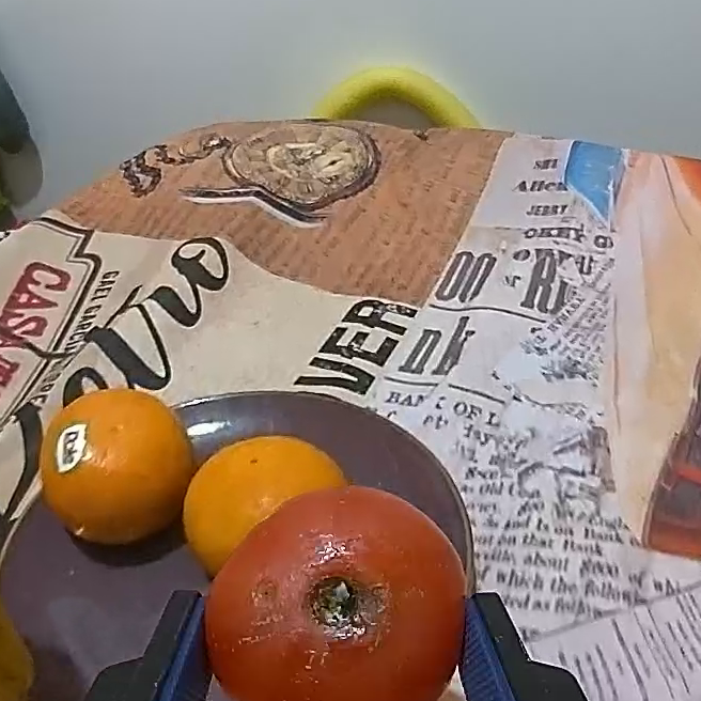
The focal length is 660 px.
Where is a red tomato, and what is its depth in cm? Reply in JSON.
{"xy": [335, 612], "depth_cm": 10.3}
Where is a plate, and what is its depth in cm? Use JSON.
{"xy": [84, 608], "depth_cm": 25.4}
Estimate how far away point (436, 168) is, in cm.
50.7
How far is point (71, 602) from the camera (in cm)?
25.4
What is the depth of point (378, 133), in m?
0.549
